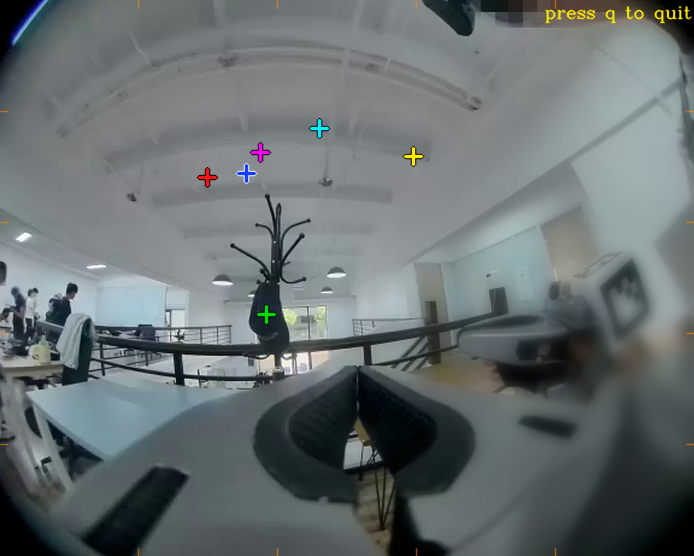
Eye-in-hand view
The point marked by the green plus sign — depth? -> 0.6 m
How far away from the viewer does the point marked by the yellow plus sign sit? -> 2.1 m
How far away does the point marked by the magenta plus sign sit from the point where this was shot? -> 2.0 m
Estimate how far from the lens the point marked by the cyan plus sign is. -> 1.8 m
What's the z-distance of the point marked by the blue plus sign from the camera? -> 2.3 m
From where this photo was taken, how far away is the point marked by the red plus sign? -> 2.2 m
